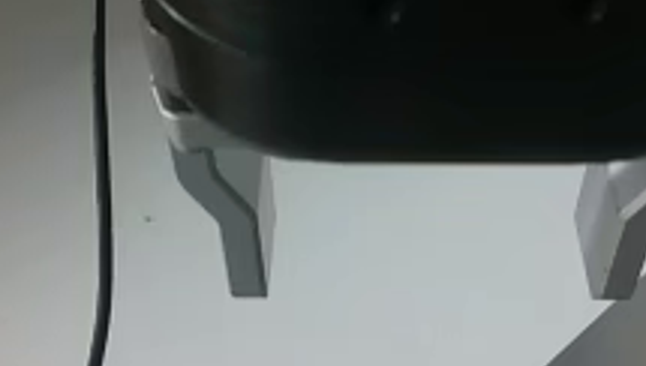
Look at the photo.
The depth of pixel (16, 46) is six hundred seventy-one millimetres.
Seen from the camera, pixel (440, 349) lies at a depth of three hundred seventy-eight millimetres.
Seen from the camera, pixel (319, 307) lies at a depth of four hundred two millimetres.
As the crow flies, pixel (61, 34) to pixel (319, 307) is three hundred seventy-two millimetres.
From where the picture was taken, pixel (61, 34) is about six hundred eighty millimetres away.
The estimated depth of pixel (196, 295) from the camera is four hundred sixteen millimetres.
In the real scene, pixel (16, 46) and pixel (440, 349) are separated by four hundred thirty-one millimetres, point to point.
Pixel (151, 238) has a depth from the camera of four hundred fifty millimetres.
